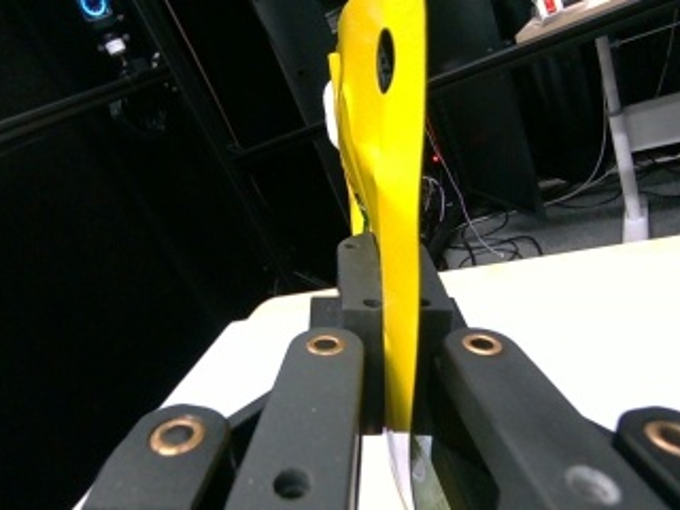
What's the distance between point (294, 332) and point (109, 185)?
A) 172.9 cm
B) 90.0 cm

B)

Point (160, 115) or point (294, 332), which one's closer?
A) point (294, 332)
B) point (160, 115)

A)

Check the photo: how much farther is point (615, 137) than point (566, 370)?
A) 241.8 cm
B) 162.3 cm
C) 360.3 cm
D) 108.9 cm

D)

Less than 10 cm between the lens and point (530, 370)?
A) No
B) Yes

B)

